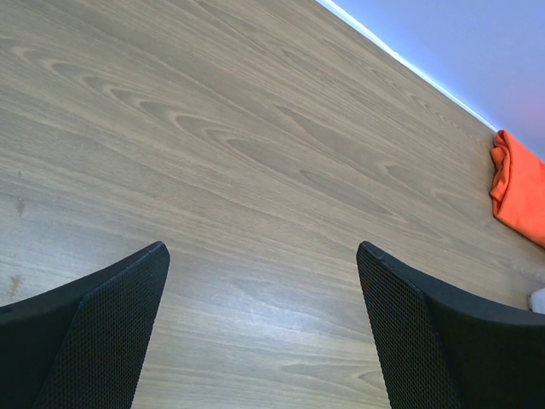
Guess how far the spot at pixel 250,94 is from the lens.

About 39.6 centimetres

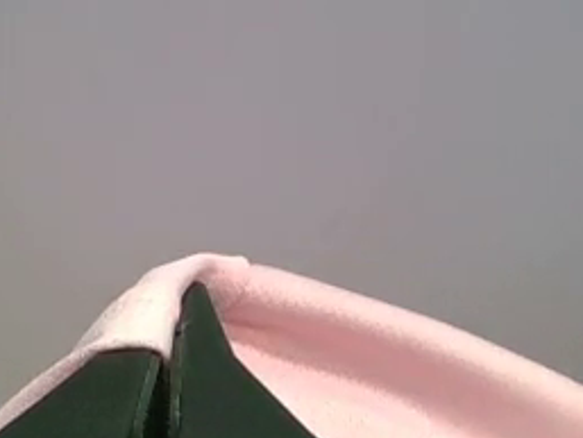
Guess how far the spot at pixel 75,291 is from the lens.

About 68.7 centimetres

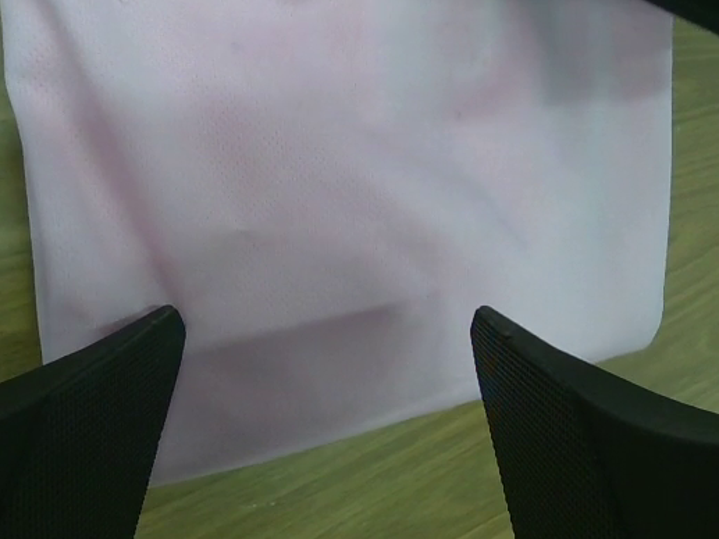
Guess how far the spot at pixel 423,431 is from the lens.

About 20.6 centimetres

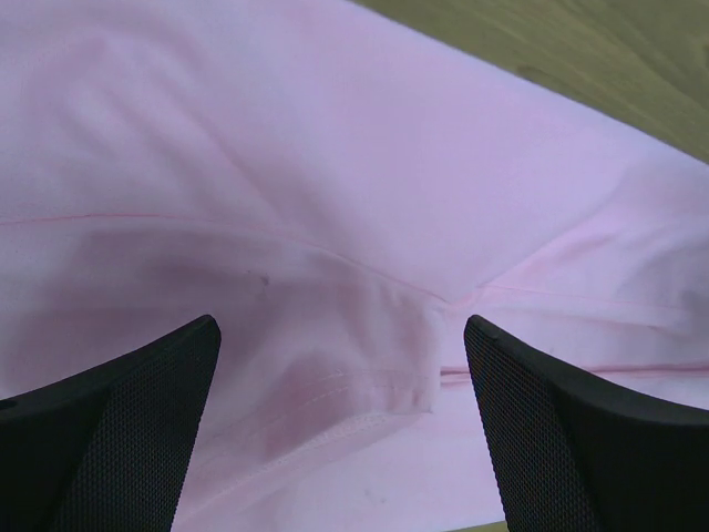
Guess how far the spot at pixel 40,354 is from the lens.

About 14.2 centimetres

